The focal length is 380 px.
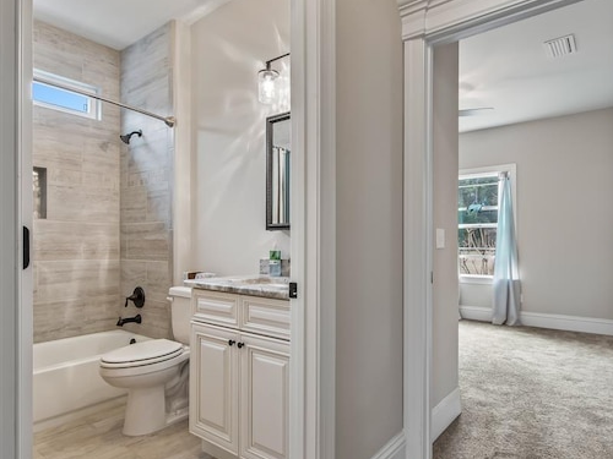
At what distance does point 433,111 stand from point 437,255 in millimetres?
791

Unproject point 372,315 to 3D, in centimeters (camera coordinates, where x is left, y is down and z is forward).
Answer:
(-28, 37, 160)

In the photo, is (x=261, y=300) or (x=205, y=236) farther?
(x=205, y=236)

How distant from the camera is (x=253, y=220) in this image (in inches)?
101

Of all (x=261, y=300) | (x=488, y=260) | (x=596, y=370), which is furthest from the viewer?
(x=488, y=260)

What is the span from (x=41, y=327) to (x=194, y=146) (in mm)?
1809

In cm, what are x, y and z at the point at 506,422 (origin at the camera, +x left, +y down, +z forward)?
(-121, 117, 219)

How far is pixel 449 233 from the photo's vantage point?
2260mm

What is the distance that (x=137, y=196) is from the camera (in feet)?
10.9

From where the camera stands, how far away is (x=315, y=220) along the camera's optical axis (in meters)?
1.33

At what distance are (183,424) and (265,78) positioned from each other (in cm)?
222

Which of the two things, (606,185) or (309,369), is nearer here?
(309,369)

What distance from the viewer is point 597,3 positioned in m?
2.41

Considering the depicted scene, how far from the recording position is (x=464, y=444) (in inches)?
77.0

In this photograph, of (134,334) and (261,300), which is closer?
(261,300)

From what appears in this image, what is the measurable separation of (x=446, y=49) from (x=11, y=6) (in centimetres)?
217

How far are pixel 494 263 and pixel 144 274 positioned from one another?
170 inches

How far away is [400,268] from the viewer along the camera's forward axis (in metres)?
1.78

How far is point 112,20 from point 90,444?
3.00m

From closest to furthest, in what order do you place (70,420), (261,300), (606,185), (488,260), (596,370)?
1. (261,300)
2. (70,420)
3. (596,370)
4. (606,185)
5. (488,260)

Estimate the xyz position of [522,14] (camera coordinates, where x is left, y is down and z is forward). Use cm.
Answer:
(-91, -90, 156)

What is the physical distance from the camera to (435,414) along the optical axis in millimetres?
2034

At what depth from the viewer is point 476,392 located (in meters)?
2.69
